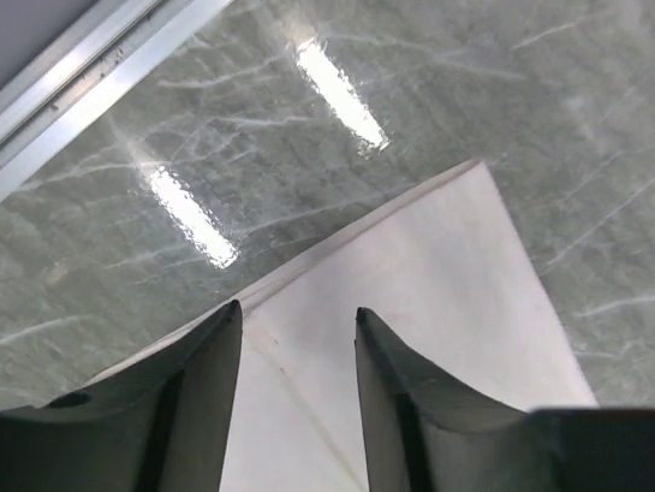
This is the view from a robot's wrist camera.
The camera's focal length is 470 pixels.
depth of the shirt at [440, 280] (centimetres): 24.0
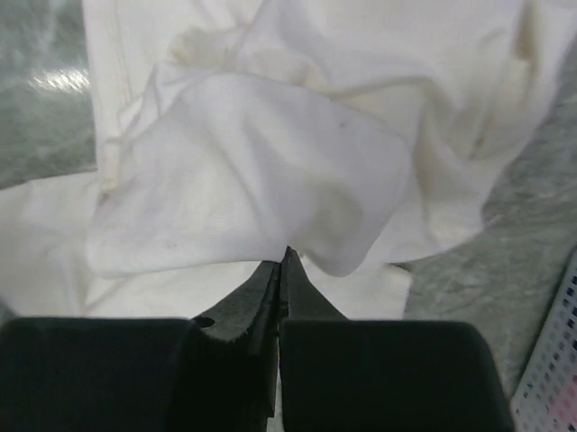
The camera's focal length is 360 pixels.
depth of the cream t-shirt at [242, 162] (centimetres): 16.6
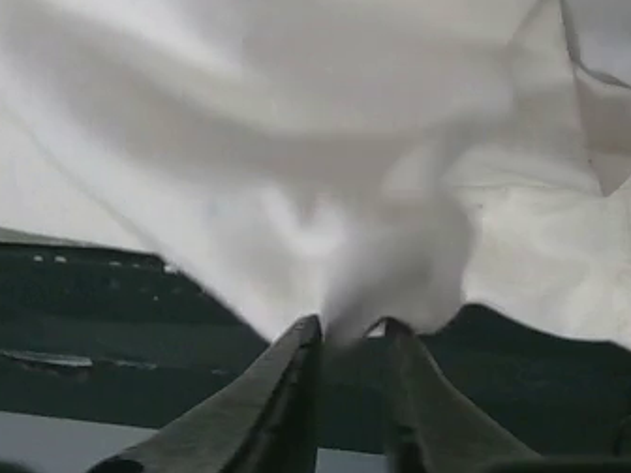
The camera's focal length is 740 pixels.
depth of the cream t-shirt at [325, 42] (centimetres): 20.3
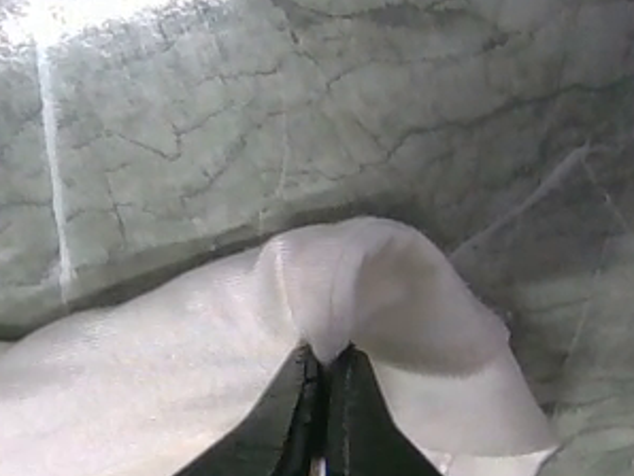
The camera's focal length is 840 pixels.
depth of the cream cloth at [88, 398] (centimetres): 16.7
